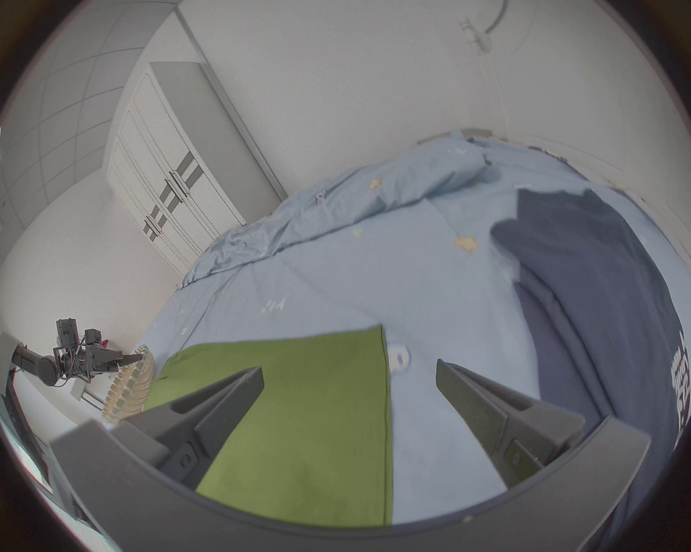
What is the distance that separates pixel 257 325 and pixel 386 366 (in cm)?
23.9

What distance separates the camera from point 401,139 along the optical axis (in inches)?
41.58

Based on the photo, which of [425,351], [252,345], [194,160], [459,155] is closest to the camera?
[425,351]

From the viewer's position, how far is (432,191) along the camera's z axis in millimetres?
366

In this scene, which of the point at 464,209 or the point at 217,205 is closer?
the point at 464,209

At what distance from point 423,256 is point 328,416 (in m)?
0.23

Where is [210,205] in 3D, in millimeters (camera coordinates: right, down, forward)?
(-968, -509, 1112)

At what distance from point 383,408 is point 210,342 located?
37.9 centimetres

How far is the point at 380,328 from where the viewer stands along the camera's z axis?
0.20m

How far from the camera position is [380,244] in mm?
323

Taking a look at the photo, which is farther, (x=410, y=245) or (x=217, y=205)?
(x=217, y=205)

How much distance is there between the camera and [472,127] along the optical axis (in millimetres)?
868

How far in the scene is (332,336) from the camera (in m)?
0.22

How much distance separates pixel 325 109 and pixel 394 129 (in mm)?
492

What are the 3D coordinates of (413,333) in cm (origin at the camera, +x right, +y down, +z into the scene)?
(7.0, 5.8, 18.0)

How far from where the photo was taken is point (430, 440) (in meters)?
0.10

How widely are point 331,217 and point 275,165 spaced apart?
129.3 cm

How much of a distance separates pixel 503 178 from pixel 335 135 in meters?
1.20

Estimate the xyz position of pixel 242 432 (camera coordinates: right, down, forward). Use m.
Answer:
(-0.111, 0.170, 0.150)

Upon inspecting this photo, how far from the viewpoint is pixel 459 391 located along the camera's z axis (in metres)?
0.07

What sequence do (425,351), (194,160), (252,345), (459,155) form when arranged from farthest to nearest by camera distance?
(194,160) → (459,155) → (252,345) → (425,351)

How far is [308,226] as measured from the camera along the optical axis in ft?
1.58

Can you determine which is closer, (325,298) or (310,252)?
(325,298)
